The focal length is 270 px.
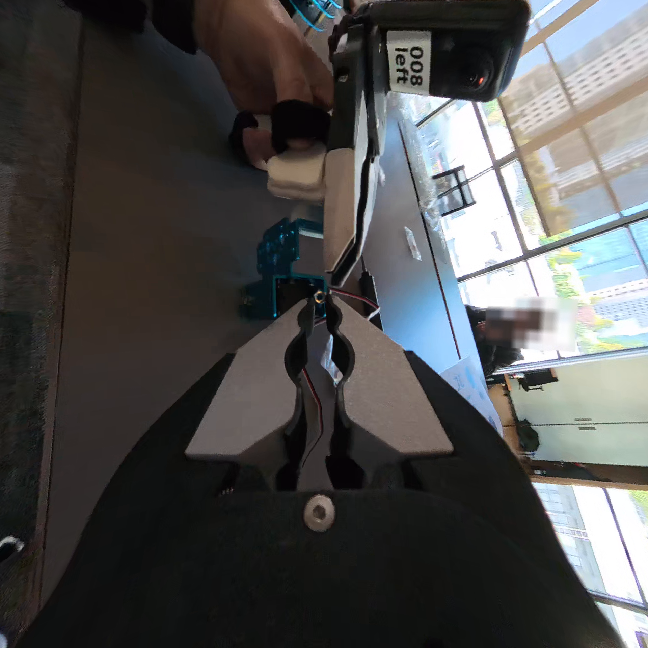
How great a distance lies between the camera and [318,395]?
0.223 metres

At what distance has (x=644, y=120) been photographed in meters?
2.535

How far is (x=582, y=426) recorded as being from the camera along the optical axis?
9.265 feet

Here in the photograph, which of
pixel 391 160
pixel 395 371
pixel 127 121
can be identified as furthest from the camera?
pixel 391 160

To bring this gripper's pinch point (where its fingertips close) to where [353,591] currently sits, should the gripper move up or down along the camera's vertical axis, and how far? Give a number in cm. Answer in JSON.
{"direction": "down", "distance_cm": 5.4}

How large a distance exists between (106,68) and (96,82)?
16 mm

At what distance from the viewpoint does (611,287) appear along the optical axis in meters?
2.624

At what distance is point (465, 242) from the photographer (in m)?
3.517

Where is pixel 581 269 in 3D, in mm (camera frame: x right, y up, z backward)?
(2628, 556, -2773)

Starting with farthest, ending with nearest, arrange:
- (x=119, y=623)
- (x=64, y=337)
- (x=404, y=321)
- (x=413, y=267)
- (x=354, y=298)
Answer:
(x=413, y=267)
(x=404, y=321)
(x=354, y=298)
(x=64, y=337)
(x=119, y=623)

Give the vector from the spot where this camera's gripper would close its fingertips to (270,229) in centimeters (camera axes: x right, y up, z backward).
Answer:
(-3.4, 5.0, -2.9)

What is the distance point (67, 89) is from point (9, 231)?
8.3cm

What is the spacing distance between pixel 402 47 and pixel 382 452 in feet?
0.796

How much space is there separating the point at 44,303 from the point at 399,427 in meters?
0.181

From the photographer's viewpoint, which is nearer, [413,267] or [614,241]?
[413,267]

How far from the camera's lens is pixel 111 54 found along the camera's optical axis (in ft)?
0.549

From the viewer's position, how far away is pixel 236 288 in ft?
0.624

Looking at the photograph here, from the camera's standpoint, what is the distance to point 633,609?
2390 millimetres

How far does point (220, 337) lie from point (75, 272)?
0.245 ft

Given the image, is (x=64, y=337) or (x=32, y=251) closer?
(x=64, y=337)

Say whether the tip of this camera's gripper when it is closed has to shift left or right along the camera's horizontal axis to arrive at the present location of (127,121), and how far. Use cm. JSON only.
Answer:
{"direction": "left", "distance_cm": 11.7}

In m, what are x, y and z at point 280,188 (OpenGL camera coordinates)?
(-0.027, 0.083, -0.168)

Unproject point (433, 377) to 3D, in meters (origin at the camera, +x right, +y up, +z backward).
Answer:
(0.034, -0.017, -0.085)

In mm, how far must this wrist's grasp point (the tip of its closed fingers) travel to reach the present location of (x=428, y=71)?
175

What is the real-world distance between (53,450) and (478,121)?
482.2cm

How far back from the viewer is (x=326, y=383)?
0.234m
